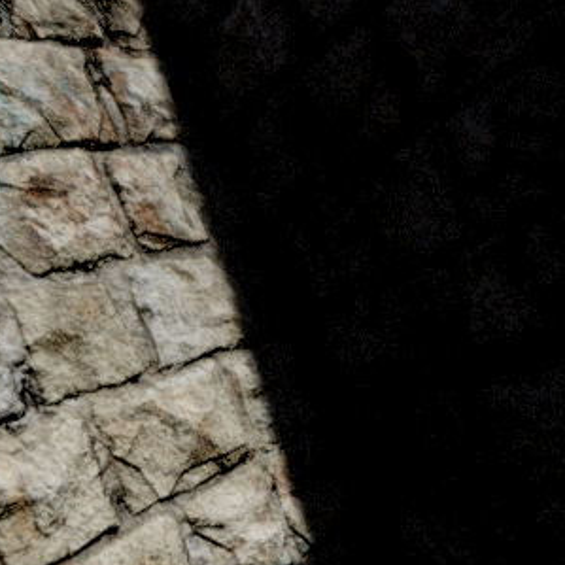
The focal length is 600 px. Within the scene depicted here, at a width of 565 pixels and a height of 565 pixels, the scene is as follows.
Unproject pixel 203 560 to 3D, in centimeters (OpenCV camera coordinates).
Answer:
(-26, 91, 183)

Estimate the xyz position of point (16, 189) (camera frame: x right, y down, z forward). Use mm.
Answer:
(-849, -277, 1951)

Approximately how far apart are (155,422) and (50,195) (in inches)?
32.3

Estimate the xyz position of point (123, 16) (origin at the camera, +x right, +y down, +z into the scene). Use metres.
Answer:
(-0.65, -1.03, 2.62)

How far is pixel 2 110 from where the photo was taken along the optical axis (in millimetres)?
2044

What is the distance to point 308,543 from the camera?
7.02 ft

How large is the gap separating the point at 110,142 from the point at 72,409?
40.4 inches

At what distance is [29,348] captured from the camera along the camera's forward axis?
175 centimetres

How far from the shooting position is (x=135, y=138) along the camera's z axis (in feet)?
7.82

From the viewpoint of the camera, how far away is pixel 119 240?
2.14 metres

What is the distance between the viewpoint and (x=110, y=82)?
7.93 feet

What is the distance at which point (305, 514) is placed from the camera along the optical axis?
2.18m

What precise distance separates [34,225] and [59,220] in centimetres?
9

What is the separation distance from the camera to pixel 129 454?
1.82 metres

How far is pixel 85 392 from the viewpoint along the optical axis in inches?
71.3
